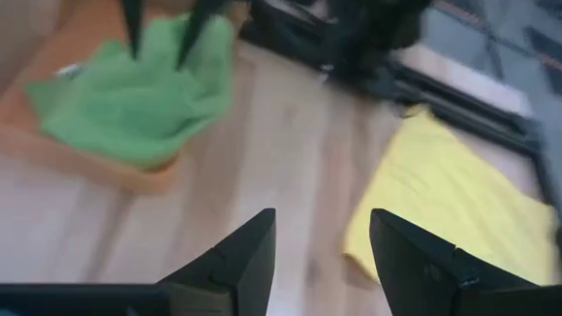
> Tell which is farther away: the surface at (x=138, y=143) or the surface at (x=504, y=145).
surface at (x=504, y=145)
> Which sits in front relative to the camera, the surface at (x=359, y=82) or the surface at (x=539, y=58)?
surface at (x=359, y=82)
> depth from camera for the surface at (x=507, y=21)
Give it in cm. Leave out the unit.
307.6
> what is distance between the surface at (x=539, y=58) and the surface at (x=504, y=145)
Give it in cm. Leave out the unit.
330.0
